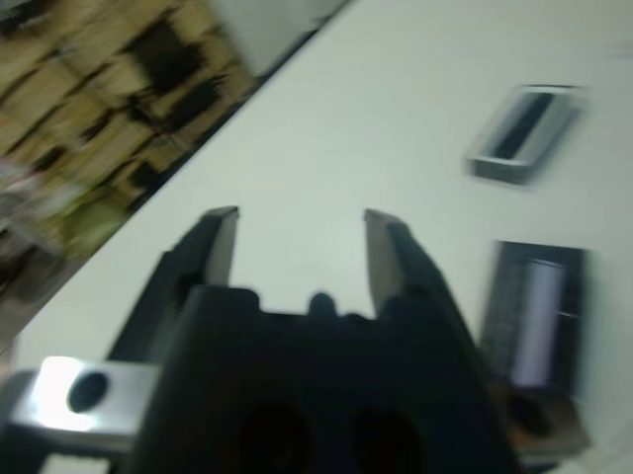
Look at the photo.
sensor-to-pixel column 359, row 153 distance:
38.6cm
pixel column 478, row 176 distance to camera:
27.4cm
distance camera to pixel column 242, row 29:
225.7cm
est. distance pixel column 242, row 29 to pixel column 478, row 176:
260.0cm
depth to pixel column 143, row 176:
227.8cm
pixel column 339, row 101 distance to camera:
49.1cm
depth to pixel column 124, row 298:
46.5cm
